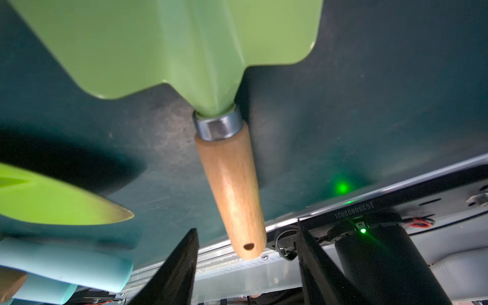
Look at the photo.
Query: Is the wooden handle at pixel (226, 156) less than 0.1 m from the gripper's fingertips?
Result: Yes
Query: Which way is the lime-green shovel at pixel (217, 32), left or right of the gripper jaws?
Result: Left
Query: My camera shows the lime-green shovel at pixel (217, 32); should I move up or down in this frame to point straight at it?
Result: Up
